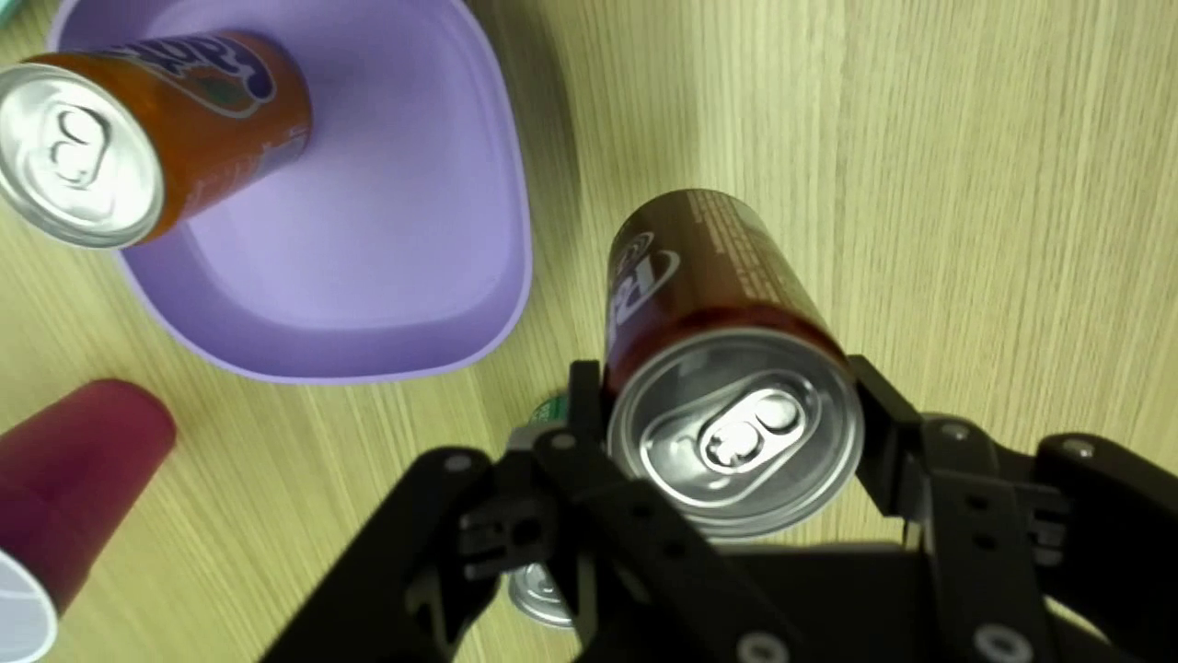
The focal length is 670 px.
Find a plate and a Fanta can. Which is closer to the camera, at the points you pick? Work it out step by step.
Plate: at (368, 202), depth ≈ 30.8 cm
Fanta can: at (229, 120), depth ≈ 22.5 cm
Depths: 22.5 < 30.8
Closer: Fanta can
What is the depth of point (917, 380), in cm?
34.7
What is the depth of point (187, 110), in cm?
20.6
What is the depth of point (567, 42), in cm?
27.5
